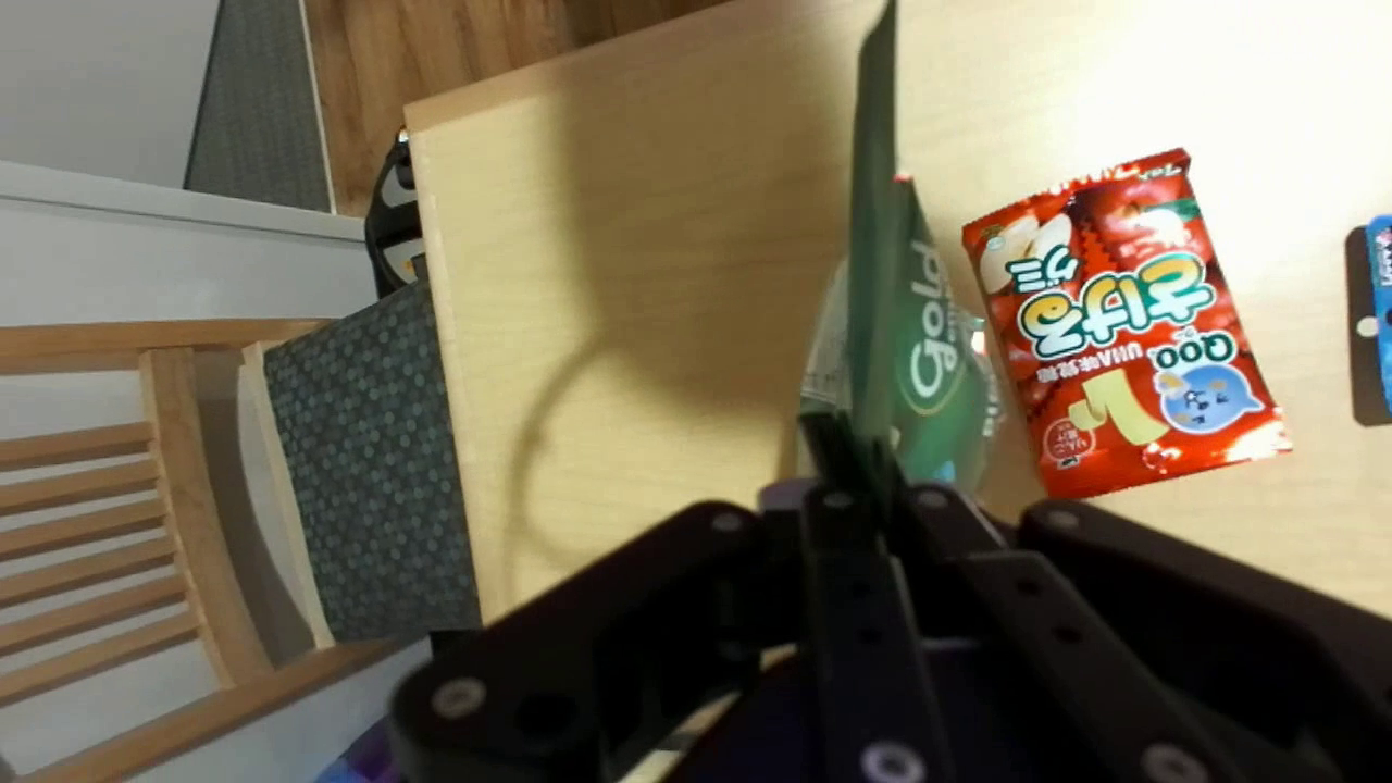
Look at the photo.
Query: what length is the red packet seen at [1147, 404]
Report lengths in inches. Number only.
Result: 6
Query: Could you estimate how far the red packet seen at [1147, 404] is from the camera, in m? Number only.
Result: 0.36
